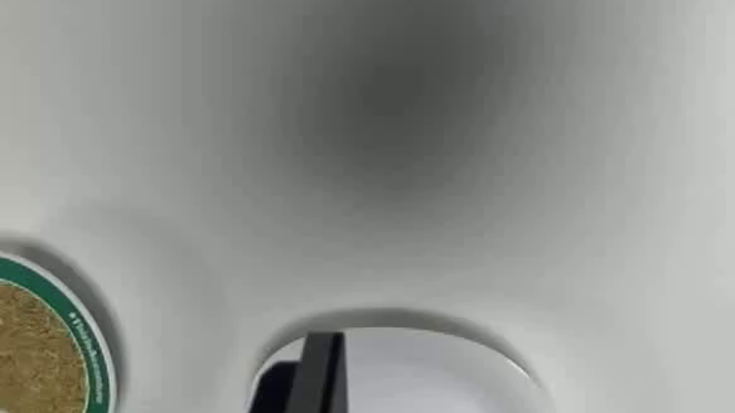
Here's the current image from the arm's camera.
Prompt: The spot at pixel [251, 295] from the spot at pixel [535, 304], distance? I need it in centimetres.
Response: 18.9 cm

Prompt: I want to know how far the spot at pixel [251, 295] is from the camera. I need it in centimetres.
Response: 57.9 cm

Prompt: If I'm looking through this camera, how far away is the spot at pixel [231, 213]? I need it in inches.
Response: 22.4 in

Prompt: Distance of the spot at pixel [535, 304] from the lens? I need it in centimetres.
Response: 52.2 cm

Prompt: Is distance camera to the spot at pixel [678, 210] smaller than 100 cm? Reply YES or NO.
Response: YES

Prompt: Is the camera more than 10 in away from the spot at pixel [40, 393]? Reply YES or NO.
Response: YES

